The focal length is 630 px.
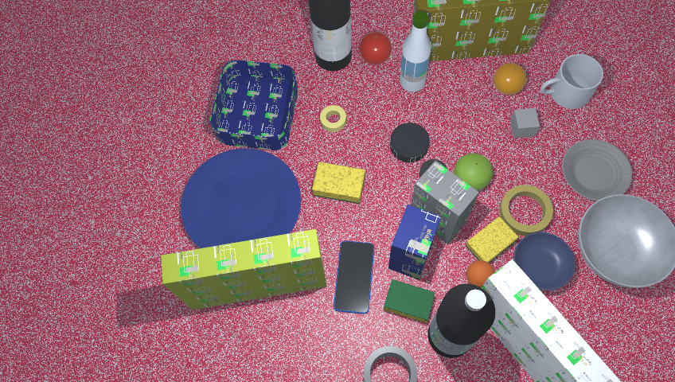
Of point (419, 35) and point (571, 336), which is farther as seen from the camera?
point (419, 35)

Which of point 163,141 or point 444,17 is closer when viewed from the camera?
point 444,17

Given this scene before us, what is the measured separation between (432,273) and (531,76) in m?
0.530

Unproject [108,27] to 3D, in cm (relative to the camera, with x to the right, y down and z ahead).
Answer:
(-56.6, -40.4, 156.6)

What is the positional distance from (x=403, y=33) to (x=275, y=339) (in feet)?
2.558

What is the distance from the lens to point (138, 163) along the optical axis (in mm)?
1417

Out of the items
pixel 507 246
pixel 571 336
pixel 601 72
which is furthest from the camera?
pixel 601 72

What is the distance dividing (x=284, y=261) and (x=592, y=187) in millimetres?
696

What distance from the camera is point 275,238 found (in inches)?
43.88

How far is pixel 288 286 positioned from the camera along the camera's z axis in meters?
1.238

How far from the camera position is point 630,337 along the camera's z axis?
48.50 inches

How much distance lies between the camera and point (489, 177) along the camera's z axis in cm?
131.4

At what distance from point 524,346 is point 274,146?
0.661 metres

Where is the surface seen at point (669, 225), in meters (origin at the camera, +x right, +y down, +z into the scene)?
(0.658, 0.069, 1.253)

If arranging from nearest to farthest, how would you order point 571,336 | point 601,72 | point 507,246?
1. point 571,336
2. point 507,246
3. point 601,72

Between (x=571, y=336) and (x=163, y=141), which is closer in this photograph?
(x=571, y=336)

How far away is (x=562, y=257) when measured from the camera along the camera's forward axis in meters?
1.286

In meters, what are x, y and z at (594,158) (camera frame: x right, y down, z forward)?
(0.558, -0.070, 1.376)

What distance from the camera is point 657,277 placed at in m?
1.231

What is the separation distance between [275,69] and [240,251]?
51.5 centimetres

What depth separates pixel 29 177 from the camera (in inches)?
55.66

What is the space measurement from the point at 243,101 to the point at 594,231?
0.817m

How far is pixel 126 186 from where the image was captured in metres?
1.397
